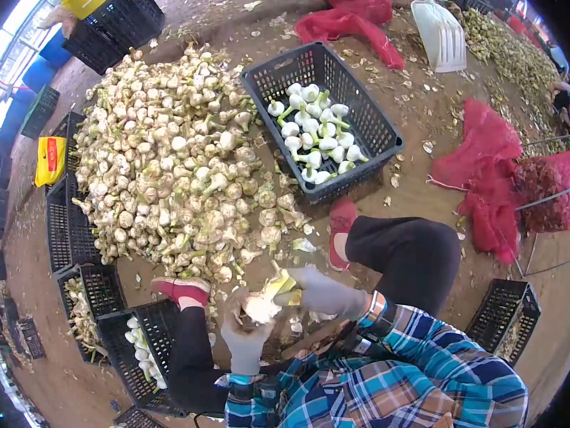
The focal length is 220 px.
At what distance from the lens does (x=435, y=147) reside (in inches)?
28.07

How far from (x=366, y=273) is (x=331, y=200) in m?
0.28

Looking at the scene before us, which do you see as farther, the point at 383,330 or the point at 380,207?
the point at 380,207

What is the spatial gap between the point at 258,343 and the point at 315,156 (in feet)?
1.84

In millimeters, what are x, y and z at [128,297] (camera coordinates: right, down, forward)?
(-731, 392, 781)

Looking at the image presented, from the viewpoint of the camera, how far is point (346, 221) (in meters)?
0.64

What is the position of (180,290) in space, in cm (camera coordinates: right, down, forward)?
(-36.5, 26.8, 67.6)

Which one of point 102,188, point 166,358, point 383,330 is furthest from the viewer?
point 102,188

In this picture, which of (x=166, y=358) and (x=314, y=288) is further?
(x=166, y=358)

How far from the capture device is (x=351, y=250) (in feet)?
1.86

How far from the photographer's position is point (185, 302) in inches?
25.18

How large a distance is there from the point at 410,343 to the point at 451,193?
70.6 cm

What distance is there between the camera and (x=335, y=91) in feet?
2.31

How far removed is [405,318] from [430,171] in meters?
0.65

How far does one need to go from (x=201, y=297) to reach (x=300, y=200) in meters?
0.48

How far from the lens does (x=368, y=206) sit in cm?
72.0

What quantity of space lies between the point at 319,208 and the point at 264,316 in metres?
0.48

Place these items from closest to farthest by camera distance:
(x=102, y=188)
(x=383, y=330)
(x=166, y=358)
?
1. (x=383, y=330)
2. (x=166, y=358)
3. (x=102, y=188)

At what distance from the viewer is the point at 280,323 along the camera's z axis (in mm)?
696

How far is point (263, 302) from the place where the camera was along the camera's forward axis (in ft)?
1.05

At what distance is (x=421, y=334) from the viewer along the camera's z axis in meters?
0.27

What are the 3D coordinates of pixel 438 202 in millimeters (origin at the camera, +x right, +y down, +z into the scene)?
(599, -50, 698)

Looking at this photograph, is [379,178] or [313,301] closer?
[313,301]
